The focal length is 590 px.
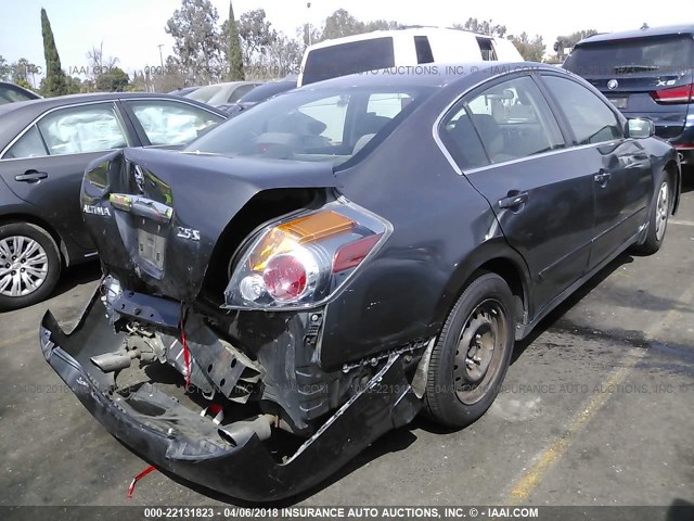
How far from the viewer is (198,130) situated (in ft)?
19.1

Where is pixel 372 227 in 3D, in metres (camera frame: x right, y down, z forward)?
(0.10, -0.12, 2.22)

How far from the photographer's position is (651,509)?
230 centimetres

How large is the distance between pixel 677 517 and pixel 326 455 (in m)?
1.35

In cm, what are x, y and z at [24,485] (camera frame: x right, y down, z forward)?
(-143, 100, 263)

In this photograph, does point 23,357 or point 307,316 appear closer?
point 307,316

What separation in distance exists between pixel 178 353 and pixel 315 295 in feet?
2.70

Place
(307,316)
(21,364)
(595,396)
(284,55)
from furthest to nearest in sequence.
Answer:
(284,55) > (21,364) > (595,396) > (307,316)

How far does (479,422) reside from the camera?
2.91 m

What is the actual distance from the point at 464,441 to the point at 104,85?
3649cm

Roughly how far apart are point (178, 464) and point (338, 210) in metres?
1.09

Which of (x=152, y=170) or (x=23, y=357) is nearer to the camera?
(x=152, y=170)

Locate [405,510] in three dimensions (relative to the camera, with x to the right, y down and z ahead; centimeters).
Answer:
(23, 99, 236)

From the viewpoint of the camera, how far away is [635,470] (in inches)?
99.2

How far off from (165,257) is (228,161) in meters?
0.46

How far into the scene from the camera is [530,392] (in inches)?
125

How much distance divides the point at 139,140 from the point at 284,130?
2772 mm

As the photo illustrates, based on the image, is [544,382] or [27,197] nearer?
[544,382]

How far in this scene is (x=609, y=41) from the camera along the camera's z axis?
7.50 m

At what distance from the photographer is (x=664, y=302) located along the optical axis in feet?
14.0

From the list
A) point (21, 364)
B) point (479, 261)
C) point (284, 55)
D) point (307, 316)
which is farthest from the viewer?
point (284, 55)

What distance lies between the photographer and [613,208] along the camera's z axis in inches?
152

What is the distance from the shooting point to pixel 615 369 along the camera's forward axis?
11.0 ft
